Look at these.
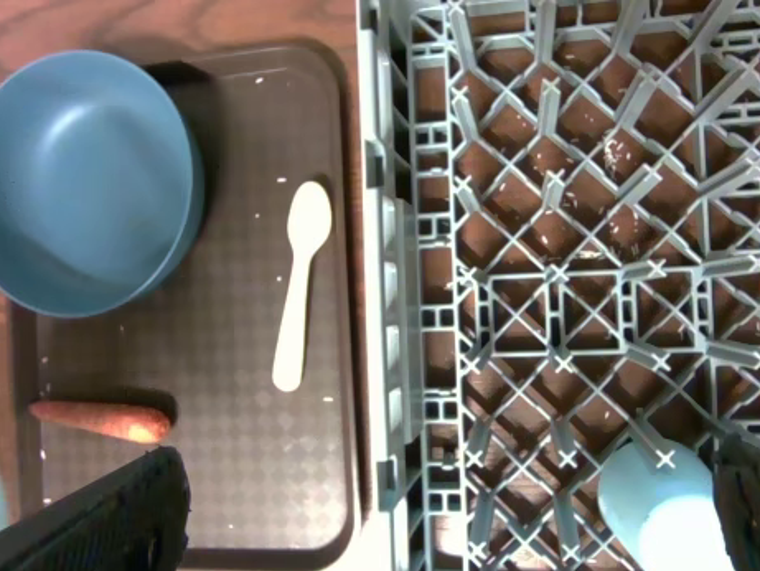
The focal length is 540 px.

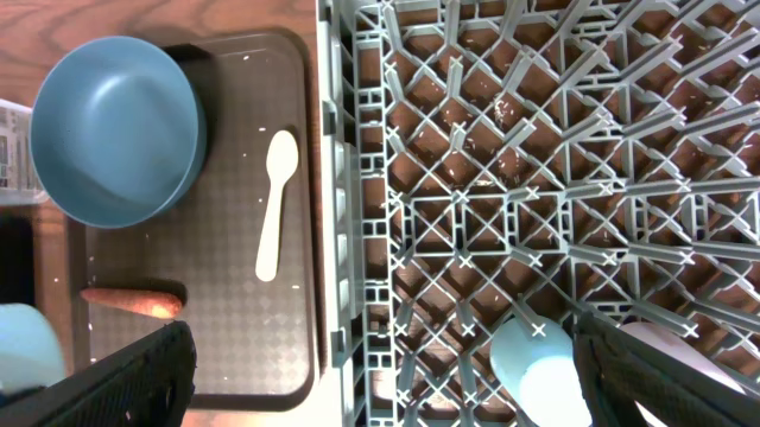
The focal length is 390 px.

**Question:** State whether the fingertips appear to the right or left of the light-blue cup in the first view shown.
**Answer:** left

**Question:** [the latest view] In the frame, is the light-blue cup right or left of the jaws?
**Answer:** right

